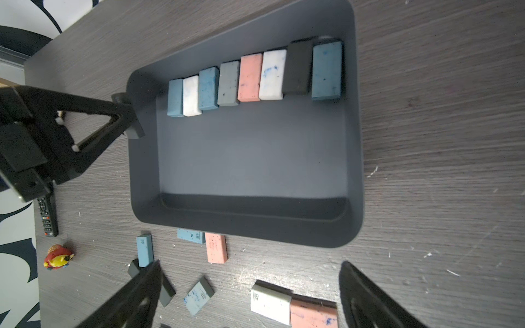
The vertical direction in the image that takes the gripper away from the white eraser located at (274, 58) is down.
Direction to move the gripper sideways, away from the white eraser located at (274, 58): left.
